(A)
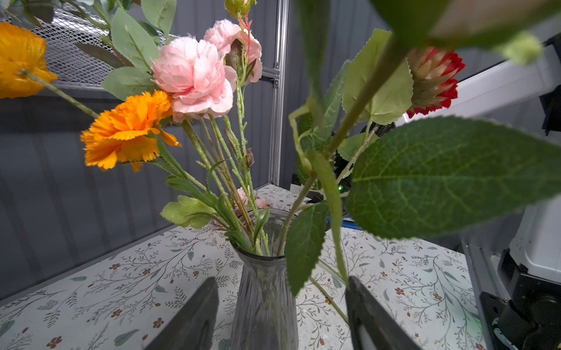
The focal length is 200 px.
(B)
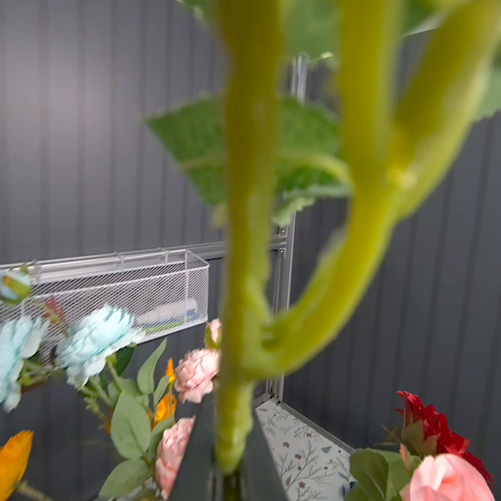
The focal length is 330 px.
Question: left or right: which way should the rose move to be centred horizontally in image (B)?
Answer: left

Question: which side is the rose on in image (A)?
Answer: left

